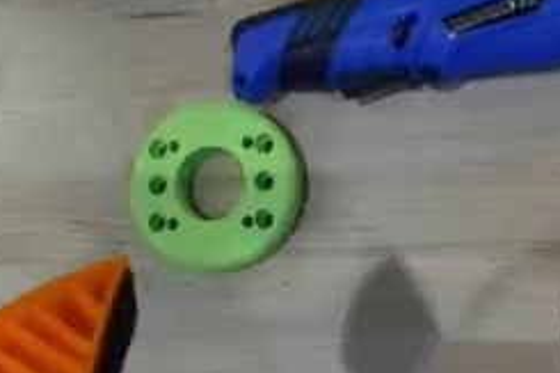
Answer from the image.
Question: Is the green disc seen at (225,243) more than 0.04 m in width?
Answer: yes

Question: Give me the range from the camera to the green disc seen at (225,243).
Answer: 0.421 m

